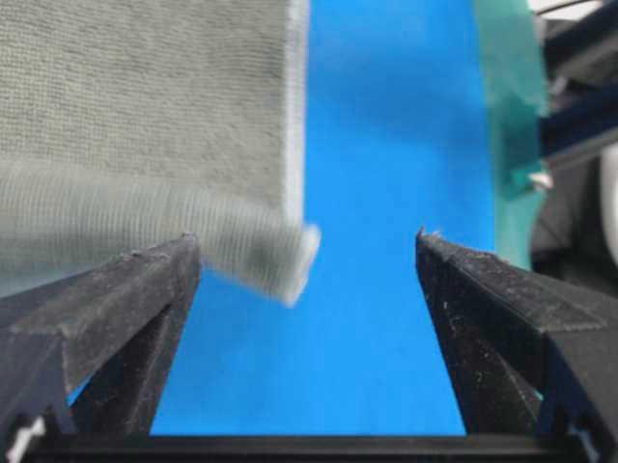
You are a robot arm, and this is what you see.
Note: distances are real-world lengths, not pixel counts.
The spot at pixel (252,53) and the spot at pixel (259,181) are 5.4 centimetres apart.
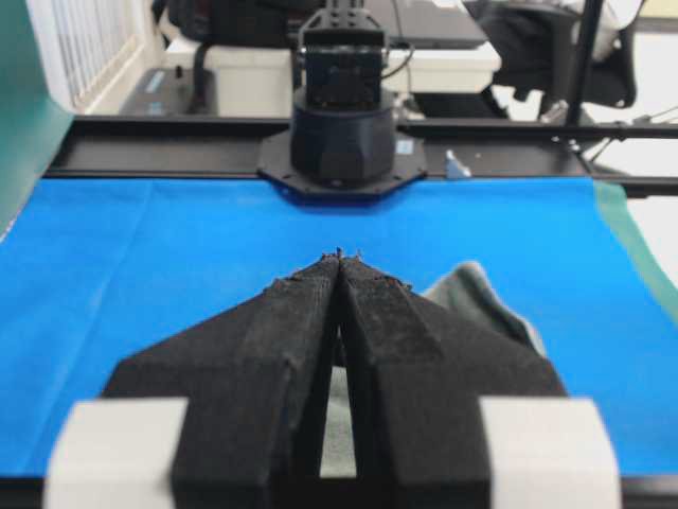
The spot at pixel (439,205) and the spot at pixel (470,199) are 4.3 centimetres apart.
